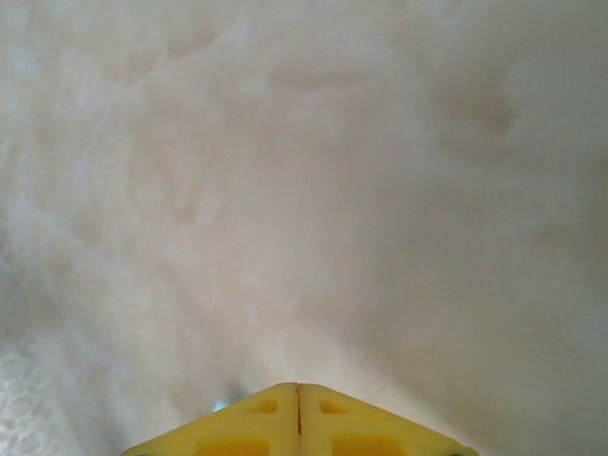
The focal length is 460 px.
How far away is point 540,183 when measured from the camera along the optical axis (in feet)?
0.231

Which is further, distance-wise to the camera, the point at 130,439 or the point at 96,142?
the point at 130,439

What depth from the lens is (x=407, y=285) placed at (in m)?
0.090

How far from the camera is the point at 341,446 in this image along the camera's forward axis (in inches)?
2.78

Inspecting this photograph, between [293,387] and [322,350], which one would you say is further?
[322,350]

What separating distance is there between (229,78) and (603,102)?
0.249ft

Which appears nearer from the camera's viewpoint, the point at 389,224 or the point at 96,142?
the point at 389,224

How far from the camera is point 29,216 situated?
8.60 inches

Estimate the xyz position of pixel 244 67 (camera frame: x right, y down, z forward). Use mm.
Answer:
(-14, -36, 104)

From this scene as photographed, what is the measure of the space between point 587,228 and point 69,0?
0.522ft

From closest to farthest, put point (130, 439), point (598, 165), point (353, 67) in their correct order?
point (598, 165) < point (353, 67) < point (130, 439)

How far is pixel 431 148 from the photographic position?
80 mm

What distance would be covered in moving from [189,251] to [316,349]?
0.050m

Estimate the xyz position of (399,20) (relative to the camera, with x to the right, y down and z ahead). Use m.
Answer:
(0.016, -0.035, 0.078)

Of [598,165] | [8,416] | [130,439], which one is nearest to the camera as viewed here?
[598,165]

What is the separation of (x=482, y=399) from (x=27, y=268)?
23.9cm

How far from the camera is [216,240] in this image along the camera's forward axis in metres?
0.126

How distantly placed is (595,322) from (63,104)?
17.5 centimetres

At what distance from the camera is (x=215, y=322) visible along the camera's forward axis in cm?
13.6

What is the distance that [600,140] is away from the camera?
64mm

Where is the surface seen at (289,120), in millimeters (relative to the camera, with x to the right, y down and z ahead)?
(-3, -23, 99)

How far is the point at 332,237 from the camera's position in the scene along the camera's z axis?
10.0 cm

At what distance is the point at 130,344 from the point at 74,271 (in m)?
0.047
